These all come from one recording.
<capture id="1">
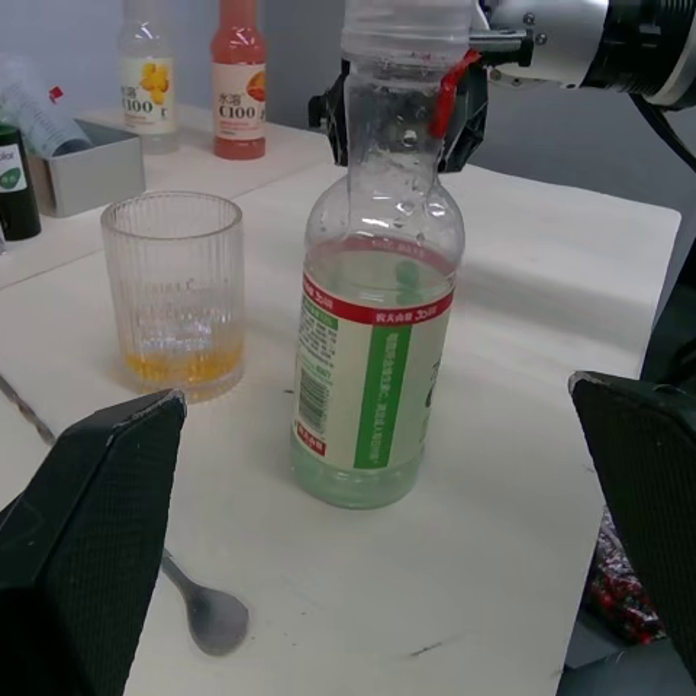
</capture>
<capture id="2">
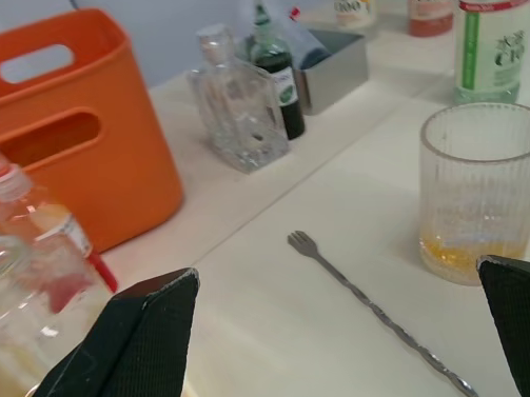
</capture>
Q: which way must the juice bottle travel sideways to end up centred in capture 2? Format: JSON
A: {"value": "left"}
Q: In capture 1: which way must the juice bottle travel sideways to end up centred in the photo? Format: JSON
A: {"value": "right"}
